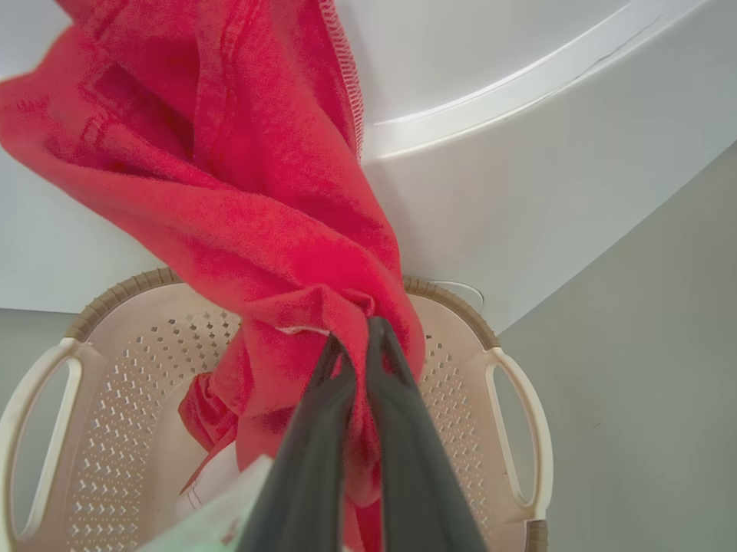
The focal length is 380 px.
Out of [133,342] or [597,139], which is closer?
[597,139]

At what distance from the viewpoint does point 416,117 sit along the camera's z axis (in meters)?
0.19

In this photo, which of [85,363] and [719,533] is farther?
[719,533]

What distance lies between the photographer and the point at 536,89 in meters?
0.17

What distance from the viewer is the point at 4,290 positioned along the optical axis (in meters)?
0.29

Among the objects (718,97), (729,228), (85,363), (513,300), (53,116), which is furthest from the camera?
(729,228)

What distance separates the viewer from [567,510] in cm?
36.0

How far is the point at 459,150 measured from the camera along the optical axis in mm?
193

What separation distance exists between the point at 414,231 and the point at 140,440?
25.5cm

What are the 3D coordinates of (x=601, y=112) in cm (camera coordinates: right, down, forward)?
(11.3, -7.9, 17.7)

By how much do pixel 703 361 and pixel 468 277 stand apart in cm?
43.5

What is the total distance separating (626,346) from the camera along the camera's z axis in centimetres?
48.3

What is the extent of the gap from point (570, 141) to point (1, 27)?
26.4 centimetres

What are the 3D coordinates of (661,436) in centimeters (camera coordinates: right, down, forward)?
(33.5, 18.4, 42.4)

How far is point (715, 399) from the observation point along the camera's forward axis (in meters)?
0.47

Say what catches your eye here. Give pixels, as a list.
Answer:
- red fabric [269,229]
- cream basket [30,413]

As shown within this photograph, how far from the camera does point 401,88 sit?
0.18 meters

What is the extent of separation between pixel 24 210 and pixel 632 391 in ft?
1.97
